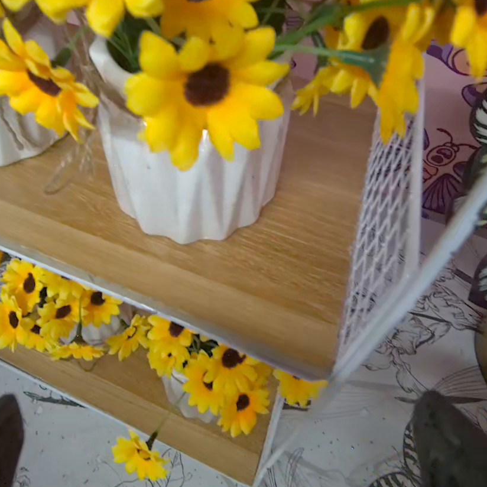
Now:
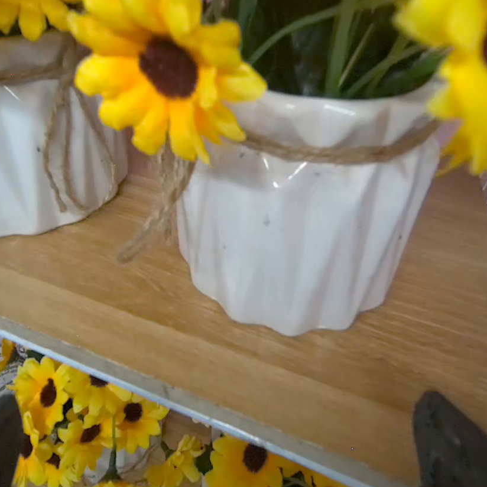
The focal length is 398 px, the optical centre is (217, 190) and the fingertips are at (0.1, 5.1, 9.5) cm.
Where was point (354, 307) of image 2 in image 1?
[226, 224]
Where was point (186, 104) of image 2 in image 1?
[60, 103]
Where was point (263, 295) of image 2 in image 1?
[159, 216]
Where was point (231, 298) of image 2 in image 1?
[140, 217]
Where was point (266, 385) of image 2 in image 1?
[159, 276]
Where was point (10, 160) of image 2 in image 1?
out of view
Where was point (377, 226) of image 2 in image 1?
[229, 171]
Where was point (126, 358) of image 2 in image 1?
[65, 257]
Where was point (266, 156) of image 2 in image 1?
[141, 124]
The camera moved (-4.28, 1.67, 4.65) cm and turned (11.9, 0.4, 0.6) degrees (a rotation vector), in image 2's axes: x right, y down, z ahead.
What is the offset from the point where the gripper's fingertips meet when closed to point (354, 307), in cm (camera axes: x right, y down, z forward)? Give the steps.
Match in image 1: (226, 224)
Lens distortion: small
Without the rotation = (226, 224) rotated by (-11.9, -0.4, -0.6) degrees = (224, 310)
Disparity in x = 224 − 354 = -130 px
Pixels from centre = 224 − 217 = 7 px
Depth = (focal length × move right − pixels from centre × move ahead) / disparity = (398 × (-4.28) − 7 × 4.65) / (-130) = (-1703.44 − 32.55) / (-130) = -1735.99 / (-130) = 13.4 cm
Right of the camera ≈ 4.6 cm
Down from the camera ≈ 3.6 cm
From the fingertips = (right, down, depth) − fingertips = (4.6, 3.6, 13.4) − (0.1, 5.1, 9.5) = (4.5, -1.5, 3.9) cm
Between the fingers? no
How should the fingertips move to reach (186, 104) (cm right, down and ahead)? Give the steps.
Match in image 1: (60, 103)
Lens distortion: small
Without the rotation = (60, 103) rotated by (-11.9, -0.4, -0.6) degrees = (60, 189)
Disparity in x = 60 − 186 = -126 px
Pixels from centre = 60 − 217 = -157 px
Depth = (focal length × move right − pixels from centre × move ahead) / disparity = (398 × (-4.28) − (-157) × 4.65) / (-126) = (-1703.44 − (-730.05)) / (-126) = -973.39 / (-126) = 7.7 cm
Right of the camera ≈ -0.6 cm
Down from the camera ≈ -1.5 cm
From the fingertips = (right, down, depth) − fingertips = (-0.6, -1.5, 7.7) − (0.1, 5.1, 9.5) = (-0.7, -6.6, -1.8) cm
Between the fingers? no
